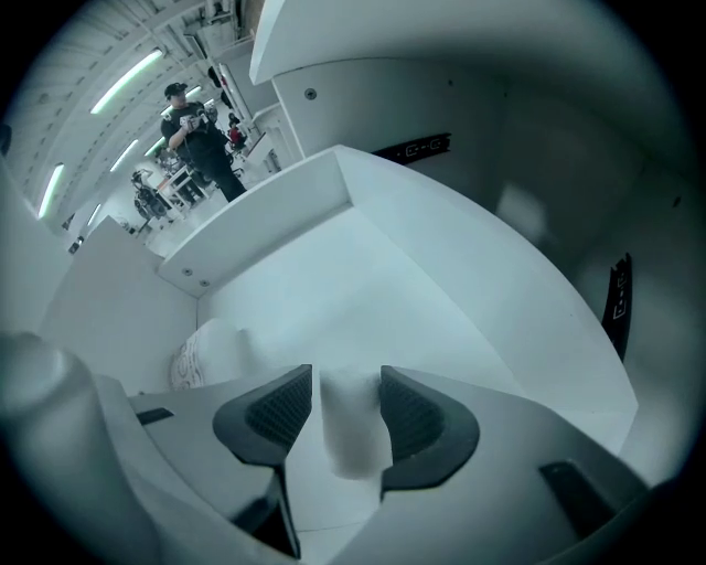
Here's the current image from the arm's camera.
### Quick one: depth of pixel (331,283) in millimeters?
173

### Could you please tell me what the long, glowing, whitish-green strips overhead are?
Ceiling lights

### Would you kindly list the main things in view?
There is a gripper with dark pads, a pale object between them, a white bin-like enclosure, people in the background, and ceiling lights.

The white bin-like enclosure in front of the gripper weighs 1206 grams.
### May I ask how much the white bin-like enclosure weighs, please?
The white bin-like enclosure weighs 1206 grams.

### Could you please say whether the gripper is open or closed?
Partly open

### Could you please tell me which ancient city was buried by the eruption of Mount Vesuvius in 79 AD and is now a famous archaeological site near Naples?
The ancient city of Pompeii was buried by that eruption.

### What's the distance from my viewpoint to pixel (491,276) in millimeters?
87

